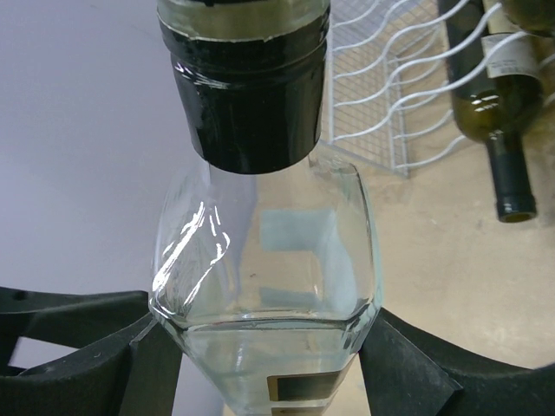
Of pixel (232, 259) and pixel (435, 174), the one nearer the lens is pixel (232, 259).
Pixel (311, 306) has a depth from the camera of 10 centimetres.
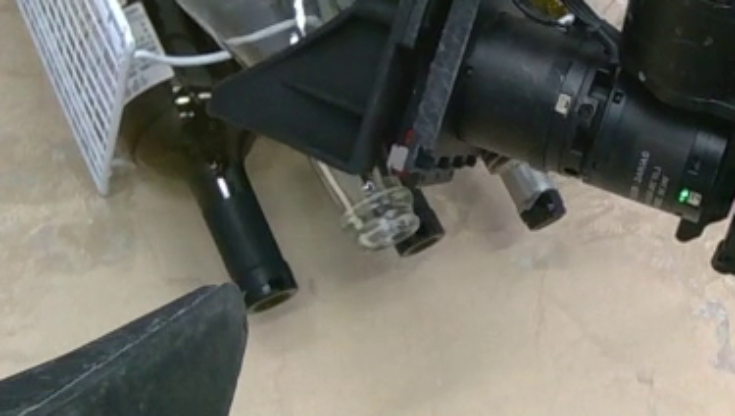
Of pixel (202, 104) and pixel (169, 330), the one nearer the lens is pixel (169, 330).
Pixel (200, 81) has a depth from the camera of 45 centimetres.
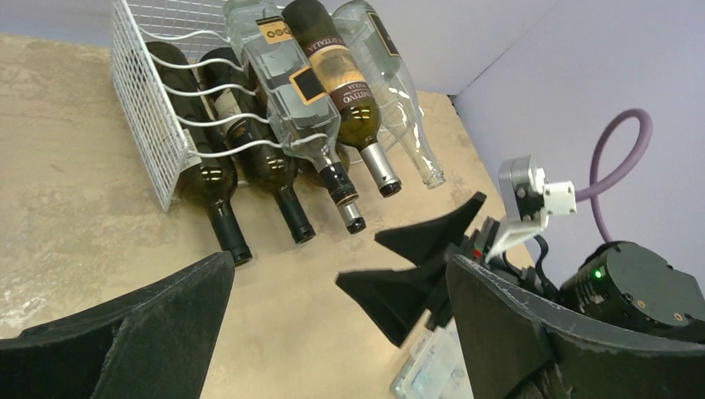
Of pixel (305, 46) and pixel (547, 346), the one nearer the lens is pixel (547, 346).
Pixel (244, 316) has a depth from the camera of 43 centimetres.
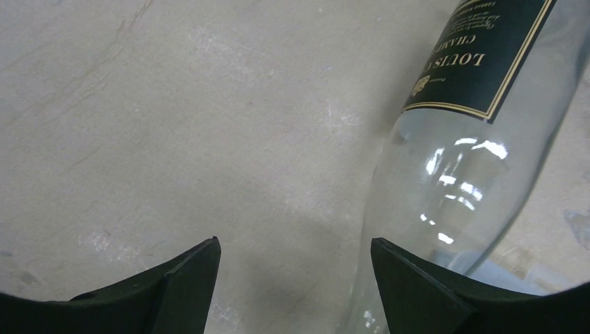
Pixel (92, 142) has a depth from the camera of 19 centimetres.
